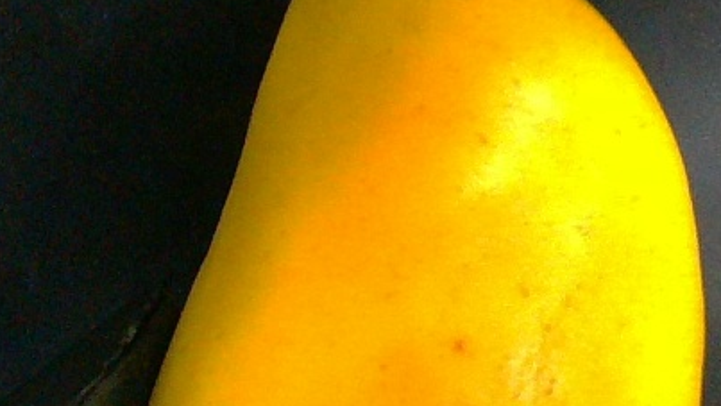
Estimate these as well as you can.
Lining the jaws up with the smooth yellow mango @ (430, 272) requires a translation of 4 millimetres to the left and 25 millimetres up.
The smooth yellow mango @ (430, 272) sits 68 millimetres from the camera.
